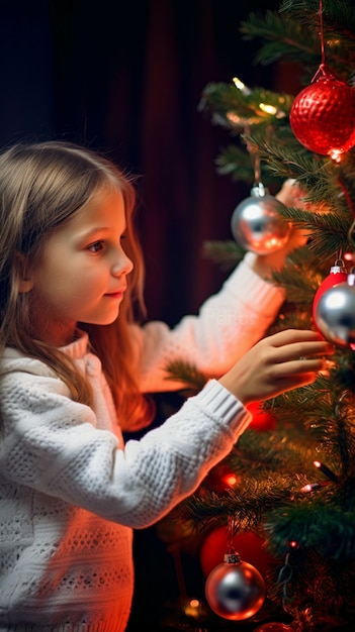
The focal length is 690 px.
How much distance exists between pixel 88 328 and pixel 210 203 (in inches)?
19.1

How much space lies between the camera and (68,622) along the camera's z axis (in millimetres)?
979

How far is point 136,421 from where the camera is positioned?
1294mm

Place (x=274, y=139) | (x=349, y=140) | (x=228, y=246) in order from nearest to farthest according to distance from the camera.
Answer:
(x=349, y=140), (x=274, y=139), (x=228, y=246)

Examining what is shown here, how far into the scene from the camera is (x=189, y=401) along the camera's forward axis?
89cm

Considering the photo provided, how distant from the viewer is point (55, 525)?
0.98 metres

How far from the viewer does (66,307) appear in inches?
40.9

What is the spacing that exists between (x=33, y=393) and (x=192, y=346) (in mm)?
420

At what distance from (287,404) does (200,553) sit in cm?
36

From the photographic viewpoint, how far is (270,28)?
1029 mm

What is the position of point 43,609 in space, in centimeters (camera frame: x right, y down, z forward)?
(-19, 41, 97)

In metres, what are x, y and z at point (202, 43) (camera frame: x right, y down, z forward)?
(0.06, -0.59, 1.50)

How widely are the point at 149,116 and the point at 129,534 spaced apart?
883 mm

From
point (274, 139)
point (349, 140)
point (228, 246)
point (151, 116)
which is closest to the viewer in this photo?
point (349, 140)

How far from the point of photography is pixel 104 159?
116 centimetres

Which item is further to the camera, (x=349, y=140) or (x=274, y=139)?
(x=274, y=139)

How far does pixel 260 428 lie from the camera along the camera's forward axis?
108 centimetres

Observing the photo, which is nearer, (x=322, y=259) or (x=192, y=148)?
(x=322, y=259)

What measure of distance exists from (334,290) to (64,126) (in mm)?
894

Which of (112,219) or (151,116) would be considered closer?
(112,219)

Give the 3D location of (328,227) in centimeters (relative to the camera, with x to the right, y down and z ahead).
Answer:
(17, -10, 80)

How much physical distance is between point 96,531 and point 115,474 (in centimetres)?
19

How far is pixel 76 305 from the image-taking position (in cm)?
104
